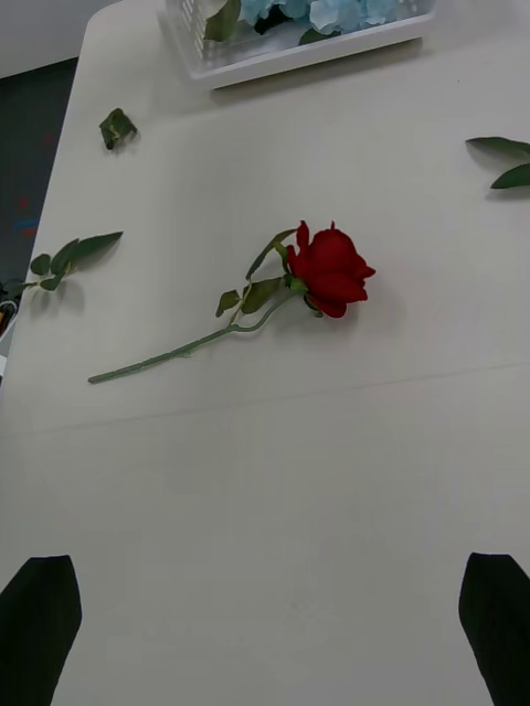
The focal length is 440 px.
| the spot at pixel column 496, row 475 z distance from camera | 13.1 inches |
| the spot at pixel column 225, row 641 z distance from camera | 13.0 inches |
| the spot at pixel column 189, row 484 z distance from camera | 15.4 inches |
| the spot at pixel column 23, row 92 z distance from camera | 98.2 inches |
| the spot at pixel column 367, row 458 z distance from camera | 14.3 inches |
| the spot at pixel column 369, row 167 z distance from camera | 19.9 inches |
